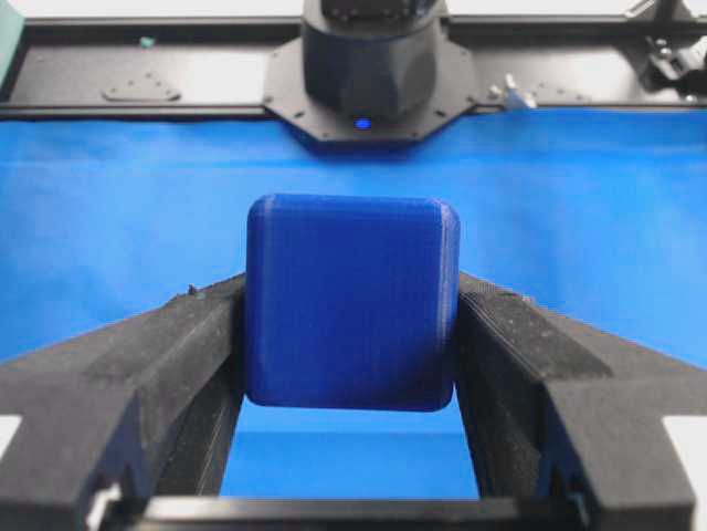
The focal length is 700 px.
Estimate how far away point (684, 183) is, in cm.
55.0
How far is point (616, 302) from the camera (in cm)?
46.9
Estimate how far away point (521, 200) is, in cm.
53.8
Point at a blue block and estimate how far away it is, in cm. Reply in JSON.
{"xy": [350, 300], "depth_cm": 13.7}
